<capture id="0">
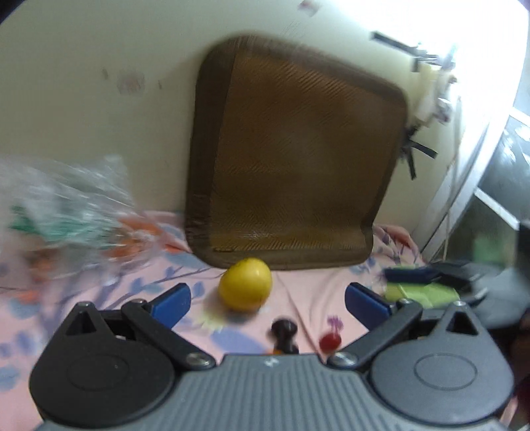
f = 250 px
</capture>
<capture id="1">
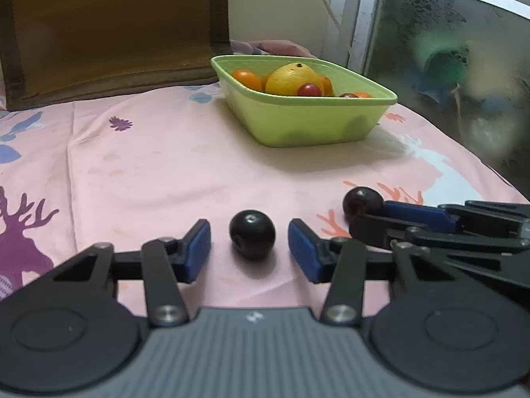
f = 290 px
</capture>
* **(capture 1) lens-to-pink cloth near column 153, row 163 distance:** 23 centimeters
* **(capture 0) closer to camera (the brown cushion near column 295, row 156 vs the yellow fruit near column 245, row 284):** the yellow fruit
